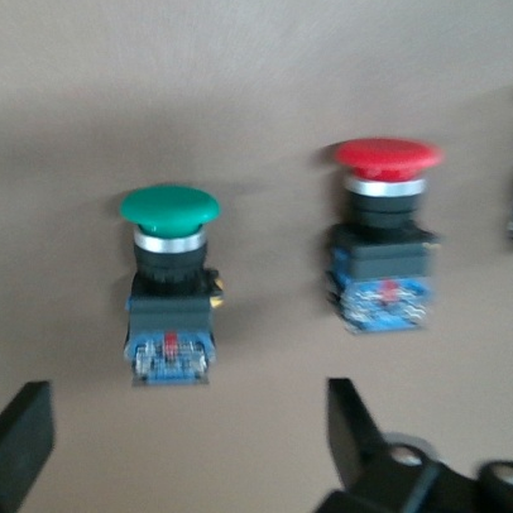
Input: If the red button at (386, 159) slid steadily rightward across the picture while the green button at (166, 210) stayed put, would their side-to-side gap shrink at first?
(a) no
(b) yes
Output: a
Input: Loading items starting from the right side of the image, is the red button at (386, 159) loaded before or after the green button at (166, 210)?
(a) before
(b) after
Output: a
